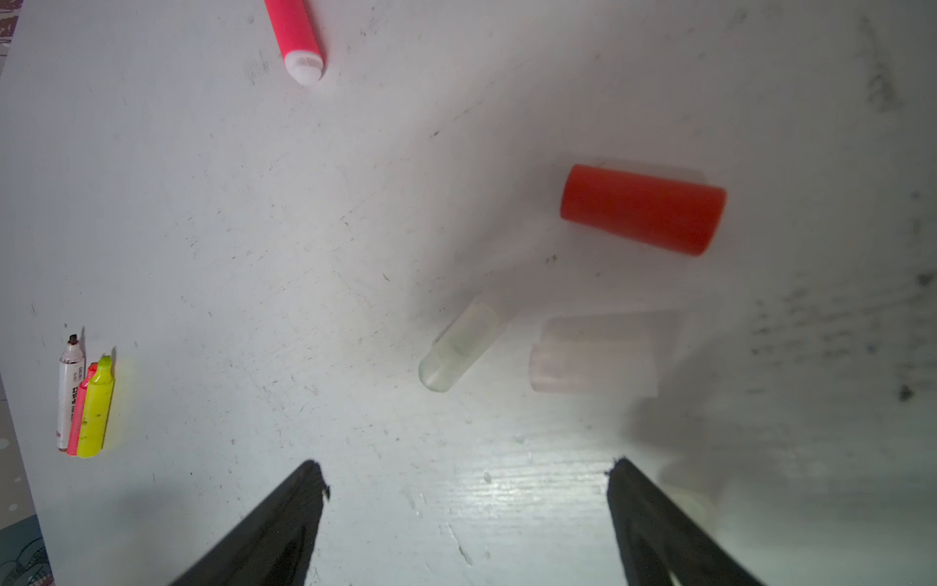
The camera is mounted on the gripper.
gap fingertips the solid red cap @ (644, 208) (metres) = 0.085
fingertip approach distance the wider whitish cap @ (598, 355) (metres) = 0.025
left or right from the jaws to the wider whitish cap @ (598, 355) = right
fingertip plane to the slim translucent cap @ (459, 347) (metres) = 0.045
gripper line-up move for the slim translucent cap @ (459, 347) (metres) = 0.002 to the left, 0.009 up
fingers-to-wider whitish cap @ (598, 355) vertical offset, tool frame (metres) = 0.021 up
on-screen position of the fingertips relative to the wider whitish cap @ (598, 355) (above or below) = below
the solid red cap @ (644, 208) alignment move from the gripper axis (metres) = 0.048 to the right, 0.066 up
